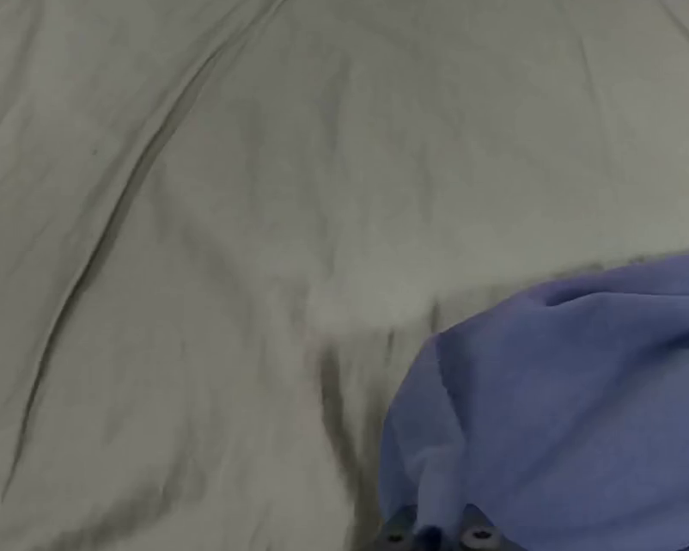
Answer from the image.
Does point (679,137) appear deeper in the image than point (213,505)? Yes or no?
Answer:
Yes
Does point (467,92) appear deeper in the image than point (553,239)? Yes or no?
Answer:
Yes
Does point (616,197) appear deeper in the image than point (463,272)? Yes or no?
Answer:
Yes
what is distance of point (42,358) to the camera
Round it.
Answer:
17 centimetres from the camera.
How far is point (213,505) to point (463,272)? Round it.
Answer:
My estimate is 14 centimetres.
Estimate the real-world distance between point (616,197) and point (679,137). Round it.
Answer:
roughly 15 centimetres
